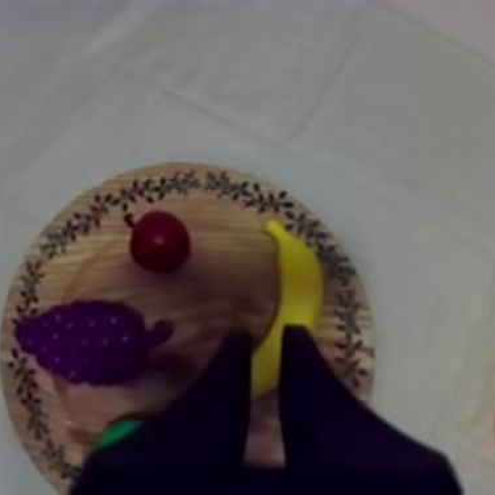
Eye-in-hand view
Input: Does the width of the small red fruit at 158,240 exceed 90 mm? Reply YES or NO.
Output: NO
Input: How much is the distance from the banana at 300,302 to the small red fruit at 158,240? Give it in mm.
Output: 114 mm
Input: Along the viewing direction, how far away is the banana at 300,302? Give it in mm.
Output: 372 mm
